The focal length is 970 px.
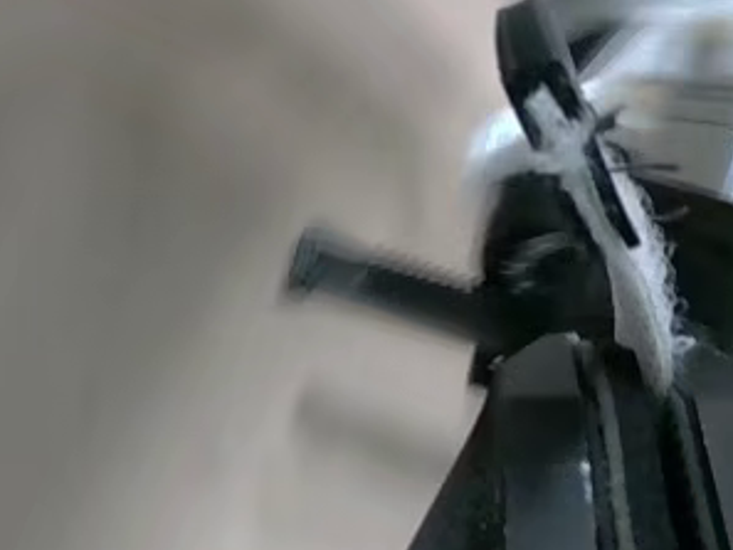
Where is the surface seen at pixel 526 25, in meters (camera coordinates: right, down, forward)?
(0.013, -0.020, 0.077)

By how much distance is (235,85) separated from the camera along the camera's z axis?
0.842 ft

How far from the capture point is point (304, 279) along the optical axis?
0.182 m

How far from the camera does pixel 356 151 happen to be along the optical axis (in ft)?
0.861

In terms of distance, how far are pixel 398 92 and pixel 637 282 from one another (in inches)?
8.63

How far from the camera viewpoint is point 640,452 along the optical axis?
0.069 metres

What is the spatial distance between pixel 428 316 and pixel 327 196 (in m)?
0.076

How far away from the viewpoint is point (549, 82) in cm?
7.4

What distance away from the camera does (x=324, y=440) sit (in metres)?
0.205

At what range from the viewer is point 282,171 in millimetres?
246

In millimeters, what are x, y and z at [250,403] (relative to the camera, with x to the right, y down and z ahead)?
(-23, 26, 202)

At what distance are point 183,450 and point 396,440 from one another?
0.152ft

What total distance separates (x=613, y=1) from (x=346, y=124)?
97mm

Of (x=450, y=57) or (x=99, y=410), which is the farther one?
(x=450, y=57)

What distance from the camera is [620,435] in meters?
0.070

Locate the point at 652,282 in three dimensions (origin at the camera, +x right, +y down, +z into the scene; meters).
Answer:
(0.023, 0.001, 0.075)

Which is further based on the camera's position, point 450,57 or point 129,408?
point 450,57

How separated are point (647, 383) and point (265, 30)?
22.1cm

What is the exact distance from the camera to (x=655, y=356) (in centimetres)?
7.5
